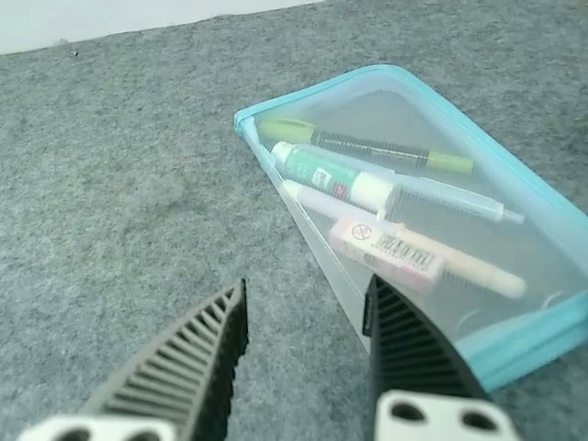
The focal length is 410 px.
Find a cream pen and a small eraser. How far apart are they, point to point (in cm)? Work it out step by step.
Cream pen: at (464, 265), depth ≈ 20.0 cm
Small eraser: at (399, 261), depth ≈ 20.4 cm
Difference in the image plane ≈ 3.0 cm
Depth difference = 20.4 - 20.0 = 0.4 cm
Distance = √(difference in the image plane² + depth difference²) = √(3.0² + 0.4²) = 3.0 cm
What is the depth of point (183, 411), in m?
0.08
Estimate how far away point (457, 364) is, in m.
0.09
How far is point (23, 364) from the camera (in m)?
0.23
